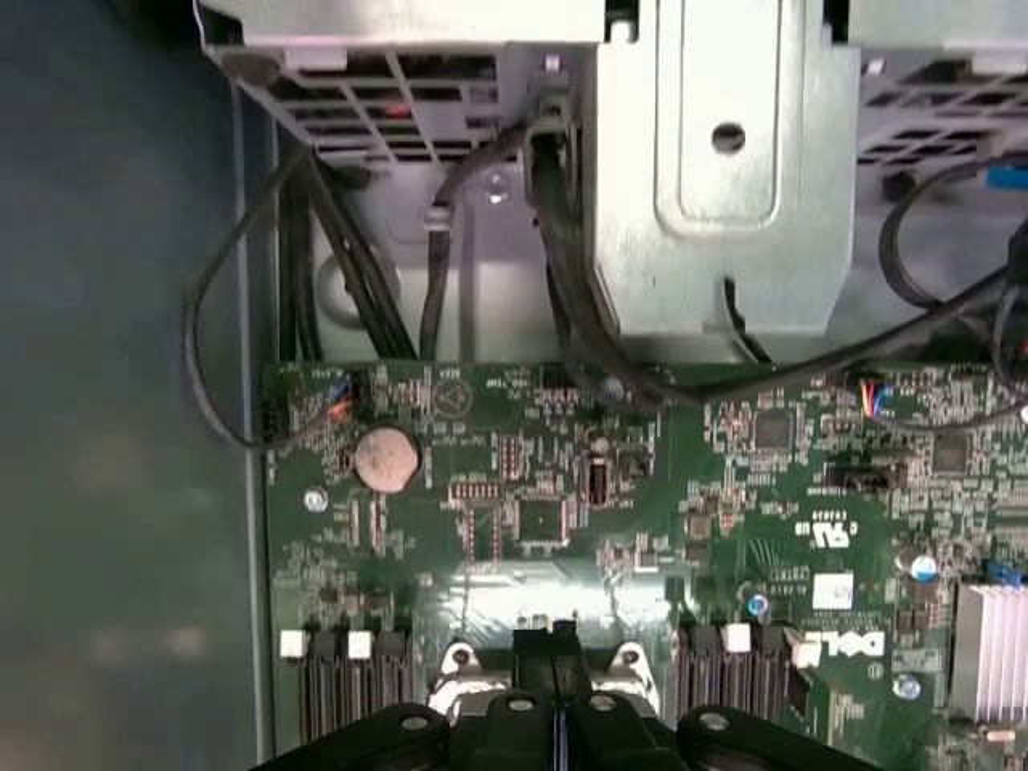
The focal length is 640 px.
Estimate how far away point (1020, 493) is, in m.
0.20
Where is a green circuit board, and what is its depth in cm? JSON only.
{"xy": [530, 482], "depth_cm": 20.5}
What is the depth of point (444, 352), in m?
0.22
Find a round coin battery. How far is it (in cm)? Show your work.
Pixel: (387, 458)
Opposite edges: (363, 482), (409, 435)
Apparent size = sqrt((409 - 363)**2 + (482 - 435)**2) = 66 px
Actual size ~ 2.1 cm
Distance from the camera = focal length * actual size / apparent size = 640 * 2.1 / 66 = 20.4 cm
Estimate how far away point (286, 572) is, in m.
0.21
